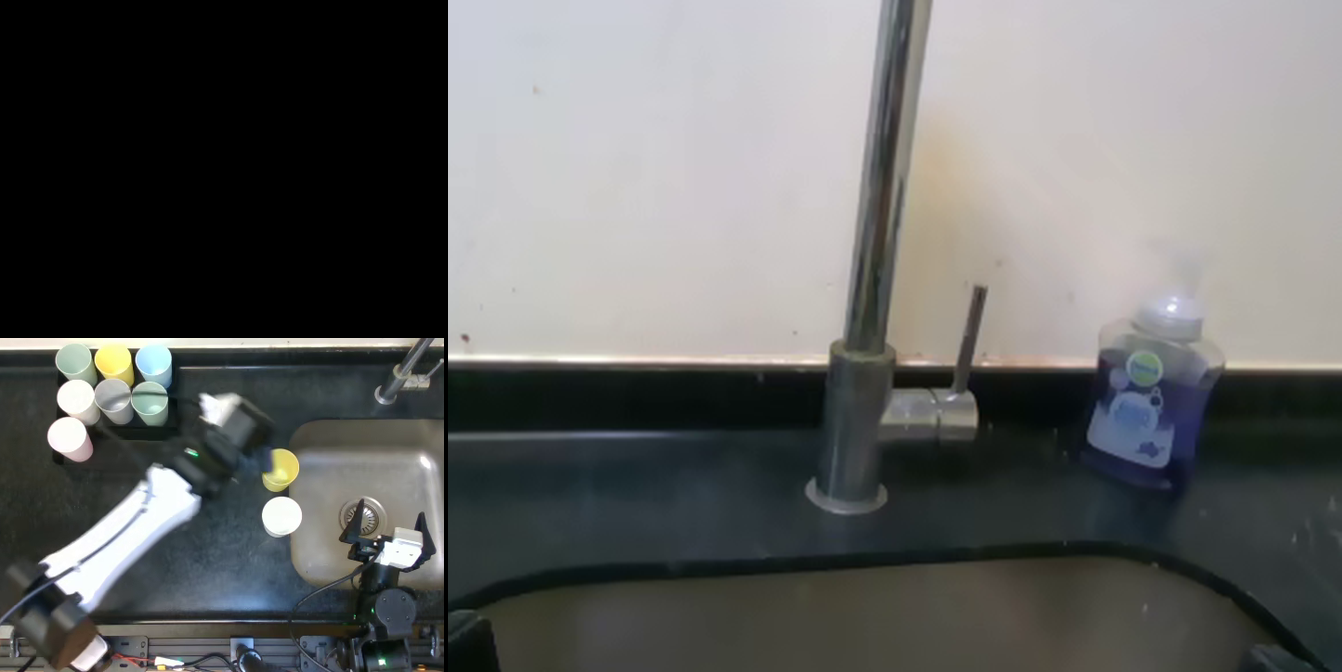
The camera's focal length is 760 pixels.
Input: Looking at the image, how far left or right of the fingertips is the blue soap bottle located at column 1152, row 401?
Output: right by 184 millimeters
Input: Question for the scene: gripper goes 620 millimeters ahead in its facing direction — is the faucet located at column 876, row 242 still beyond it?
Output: no
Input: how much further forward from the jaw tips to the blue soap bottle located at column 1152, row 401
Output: 367 millimeters
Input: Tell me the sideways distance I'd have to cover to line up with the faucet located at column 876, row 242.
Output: right by 2 millimeters
